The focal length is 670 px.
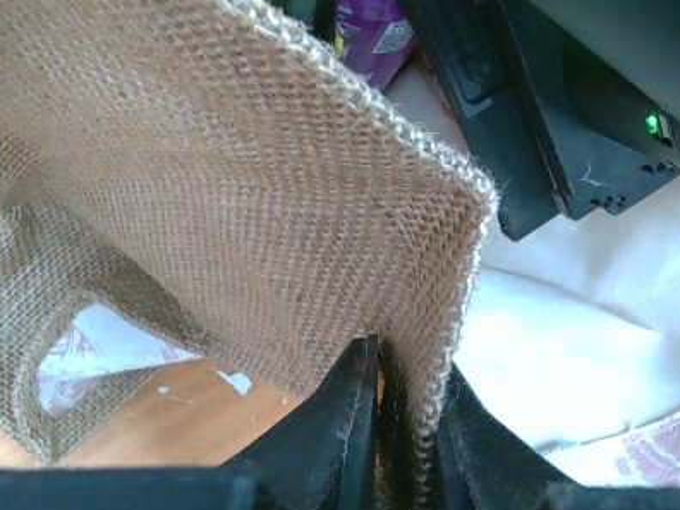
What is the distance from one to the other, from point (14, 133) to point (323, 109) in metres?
0.100

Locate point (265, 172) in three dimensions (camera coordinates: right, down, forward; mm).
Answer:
(-12, -14, 114)

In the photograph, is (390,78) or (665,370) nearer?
(390,78)

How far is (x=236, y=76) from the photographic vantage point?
0.097m

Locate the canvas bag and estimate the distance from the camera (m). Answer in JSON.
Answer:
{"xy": [193, 155], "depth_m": 0.123}

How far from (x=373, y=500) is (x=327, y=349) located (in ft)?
0.142

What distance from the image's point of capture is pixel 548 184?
0.212 m

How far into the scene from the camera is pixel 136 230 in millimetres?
171

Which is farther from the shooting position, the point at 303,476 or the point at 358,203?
the point at 358,203

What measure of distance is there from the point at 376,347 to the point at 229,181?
44 millimetres

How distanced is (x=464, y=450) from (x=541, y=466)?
0.010 metres

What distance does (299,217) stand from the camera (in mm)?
119

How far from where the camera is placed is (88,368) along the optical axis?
235mm

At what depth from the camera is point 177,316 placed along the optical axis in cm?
22.9

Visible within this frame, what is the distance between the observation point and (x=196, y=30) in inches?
3.61

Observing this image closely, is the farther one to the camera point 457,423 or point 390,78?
point 390,78

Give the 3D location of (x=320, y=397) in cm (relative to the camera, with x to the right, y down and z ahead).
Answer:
(-0.3, 2.3, 11.1)

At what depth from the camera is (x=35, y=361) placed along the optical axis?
23.1 centimetres
